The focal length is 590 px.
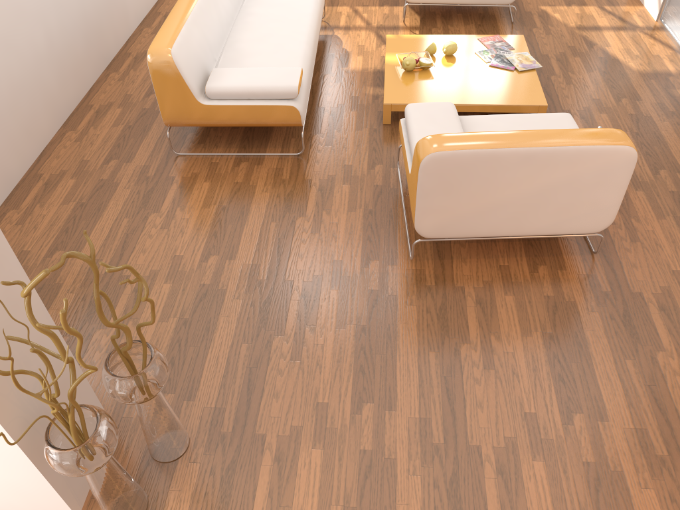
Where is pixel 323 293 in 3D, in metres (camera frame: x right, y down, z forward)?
(-0.08, 0.18, 2.73)

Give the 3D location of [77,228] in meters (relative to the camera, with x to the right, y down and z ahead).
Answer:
(-1.39, -0.14, 3.12)

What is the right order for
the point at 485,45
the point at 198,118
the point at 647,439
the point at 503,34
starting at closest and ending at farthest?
1. the point at 647,439
2. the point at 198,118
3. the point at 485,45
4. the point at 503,34

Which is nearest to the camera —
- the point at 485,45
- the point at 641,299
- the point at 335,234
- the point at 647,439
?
the point at 647,439

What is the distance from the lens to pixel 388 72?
3.95 metres

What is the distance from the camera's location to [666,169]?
11.0 ft

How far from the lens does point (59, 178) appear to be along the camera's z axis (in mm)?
3449

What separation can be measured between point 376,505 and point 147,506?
79cm

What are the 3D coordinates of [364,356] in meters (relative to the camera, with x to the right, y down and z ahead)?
(0.10, 0.43, 2.47)

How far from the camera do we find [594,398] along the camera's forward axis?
2295 mm

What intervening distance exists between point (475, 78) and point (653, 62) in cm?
146

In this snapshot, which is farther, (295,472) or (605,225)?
(605,225)

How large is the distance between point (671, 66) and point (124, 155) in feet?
12.5

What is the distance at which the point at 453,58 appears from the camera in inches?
160

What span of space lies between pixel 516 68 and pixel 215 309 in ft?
8.53

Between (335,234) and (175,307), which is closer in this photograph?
(175,307)

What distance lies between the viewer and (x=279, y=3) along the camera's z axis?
170 inches

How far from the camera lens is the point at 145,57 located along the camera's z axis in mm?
4563

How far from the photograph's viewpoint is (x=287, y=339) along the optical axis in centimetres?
255

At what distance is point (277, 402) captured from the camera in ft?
7.62

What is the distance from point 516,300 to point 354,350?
787mm

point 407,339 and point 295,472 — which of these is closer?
point 295,472

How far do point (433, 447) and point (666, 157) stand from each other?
2364 mm
